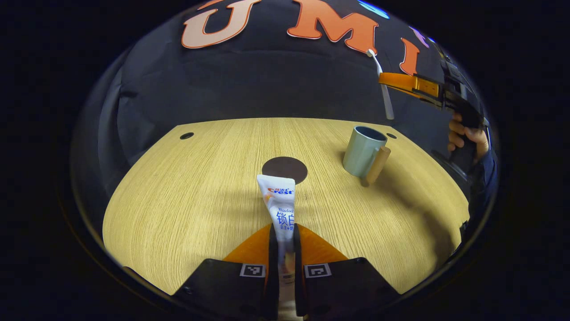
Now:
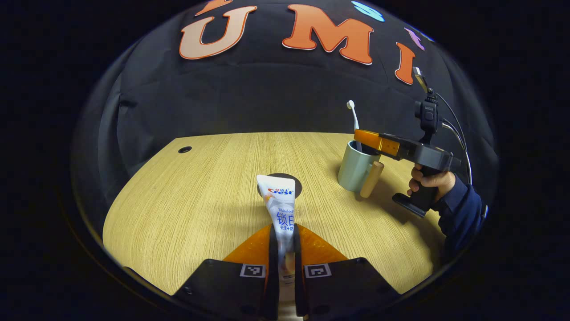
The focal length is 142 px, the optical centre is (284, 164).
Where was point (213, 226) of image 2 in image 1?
[216, 210]
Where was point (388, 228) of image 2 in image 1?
[394, 215]
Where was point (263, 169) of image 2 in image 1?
[267, 153]
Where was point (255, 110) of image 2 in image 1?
[259, 96]
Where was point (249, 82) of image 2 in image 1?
[253, 68]
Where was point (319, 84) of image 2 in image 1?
[324, 72]
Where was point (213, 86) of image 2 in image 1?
[216, 73]
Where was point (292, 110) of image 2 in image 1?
[296, 96]
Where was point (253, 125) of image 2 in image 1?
[256, 112]
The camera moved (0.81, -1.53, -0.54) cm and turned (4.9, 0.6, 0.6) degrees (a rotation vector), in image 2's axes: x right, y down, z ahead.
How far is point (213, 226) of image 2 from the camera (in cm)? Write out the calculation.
In image 1: (216, 210)
Lens distortion: too large to triangulate
Depth ≈ 20.9 cm
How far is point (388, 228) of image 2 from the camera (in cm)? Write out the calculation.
In image 1: (394, 215)
Lens distortion: too large to triangulate
Depth ≈ 20.0 cm
